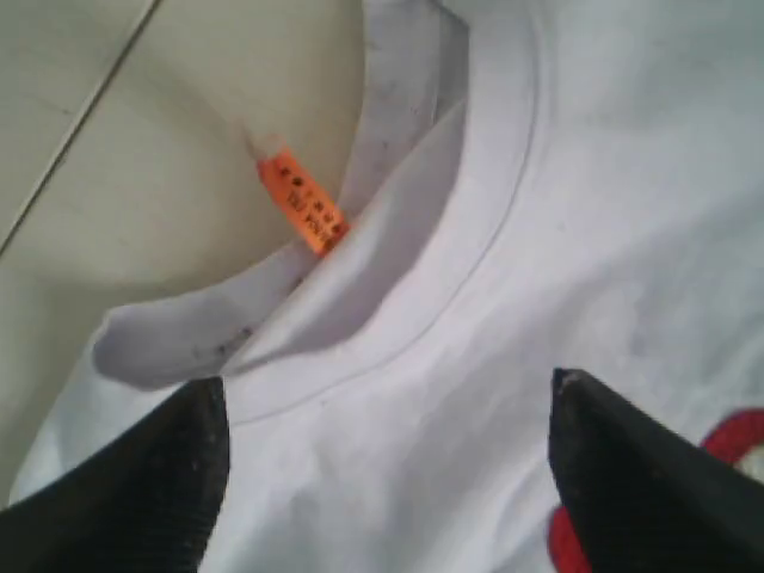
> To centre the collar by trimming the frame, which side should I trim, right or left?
left
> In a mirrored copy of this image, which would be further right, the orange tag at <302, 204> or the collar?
the orange tag
